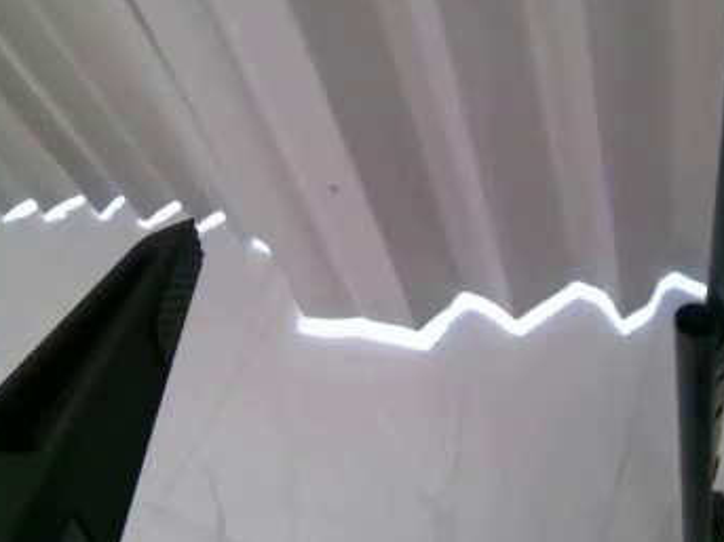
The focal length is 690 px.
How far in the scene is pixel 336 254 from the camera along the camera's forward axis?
1.295 meters

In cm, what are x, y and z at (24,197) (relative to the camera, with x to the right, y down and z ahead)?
(-91.0, -20.0, 190.1)

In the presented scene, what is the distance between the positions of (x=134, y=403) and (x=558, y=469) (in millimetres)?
1006

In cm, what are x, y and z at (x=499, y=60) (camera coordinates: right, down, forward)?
(18.3, -28.1, 89.8)

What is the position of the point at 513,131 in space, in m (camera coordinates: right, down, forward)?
(0.224, -0.205, 0.994)

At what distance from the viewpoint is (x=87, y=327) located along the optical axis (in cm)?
17.4

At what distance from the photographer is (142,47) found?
1160mm

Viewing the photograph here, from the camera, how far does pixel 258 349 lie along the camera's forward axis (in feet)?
4.541

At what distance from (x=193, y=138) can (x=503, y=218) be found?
615 mm

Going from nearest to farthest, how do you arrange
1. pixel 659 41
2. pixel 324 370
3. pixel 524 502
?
pixel 659 41
pixel 524 502
pixel 324 370

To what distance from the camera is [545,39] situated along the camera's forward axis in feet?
2.796

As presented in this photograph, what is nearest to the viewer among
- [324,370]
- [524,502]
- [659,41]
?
[659,41]

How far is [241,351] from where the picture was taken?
1.396 meters

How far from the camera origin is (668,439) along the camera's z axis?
1046 mm

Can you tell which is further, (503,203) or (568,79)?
(503,203)

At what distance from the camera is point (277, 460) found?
1.226 meters

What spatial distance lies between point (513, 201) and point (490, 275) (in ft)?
0.628

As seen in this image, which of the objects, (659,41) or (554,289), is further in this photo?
(554,289)

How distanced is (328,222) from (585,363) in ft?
1.685

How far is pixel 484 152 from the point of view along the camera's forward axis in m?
1.036

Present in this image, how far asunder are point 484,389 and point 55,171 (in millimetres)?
1187

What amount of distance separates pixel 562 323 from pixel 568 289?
0.070m
